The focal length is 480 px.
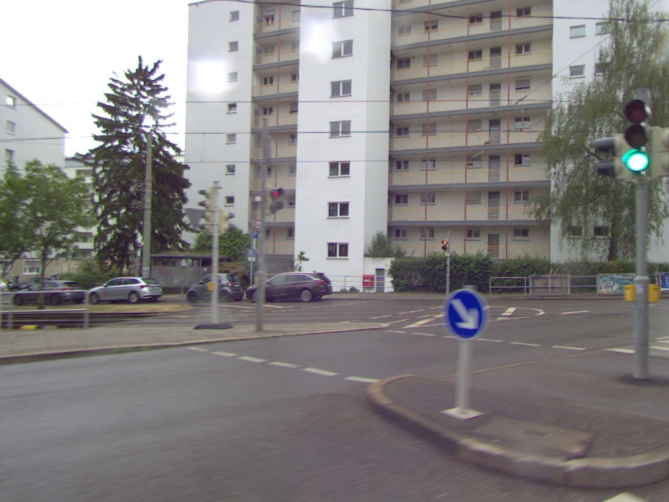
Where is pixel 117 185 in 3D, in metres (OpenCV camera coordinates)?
(-17.21, -4.98, 38.34)

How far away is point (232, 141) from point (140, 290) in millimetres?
20658

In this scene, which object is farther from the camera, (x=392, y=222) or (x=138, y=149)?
(x=392, y=222)

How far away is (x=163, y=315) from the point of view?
46.7 ft

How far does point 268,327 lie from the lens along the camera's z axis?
9.74 meters

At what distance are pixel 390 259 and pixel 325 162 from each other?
959 centimetres

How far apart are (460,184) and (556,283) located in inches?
622

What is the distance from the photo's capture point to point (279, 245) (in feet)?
144

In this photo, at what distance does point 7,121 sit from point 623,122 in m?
59.8

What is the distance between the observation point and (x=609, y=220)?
86.9ft

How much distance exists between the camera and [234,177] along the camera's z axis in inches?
1719

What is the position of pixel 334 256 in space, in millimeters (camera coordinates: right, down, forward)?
(35, 370, 33409)

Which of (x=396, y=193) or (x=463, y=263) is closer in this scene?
(x=463, y=263)

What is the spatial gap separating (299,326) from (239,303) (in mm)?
10026

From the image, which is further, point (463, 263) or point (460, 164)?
point (460, 164)

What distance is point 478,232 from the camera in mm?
37201

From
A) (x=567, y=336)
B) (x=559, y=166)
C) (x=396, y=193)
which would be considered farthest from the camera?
(x=396, y=193)

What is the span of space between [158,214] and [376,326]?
29296 millimetres

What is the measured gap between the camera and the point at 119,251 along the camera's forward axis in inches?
1503

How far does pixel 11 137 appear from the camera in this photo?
165ft

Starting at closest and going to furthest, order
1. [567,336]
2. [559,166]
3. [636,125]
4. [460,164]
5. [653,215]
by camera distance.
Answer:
1. [636,125]
2. [567,336]
3. [653,215]
4. [559,166]
5. [460,164]

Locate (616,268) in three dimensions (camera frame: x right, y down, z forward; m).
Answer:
(13.95, 0.84, 23.16)

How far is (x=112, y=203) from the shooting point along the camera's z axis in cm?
3509
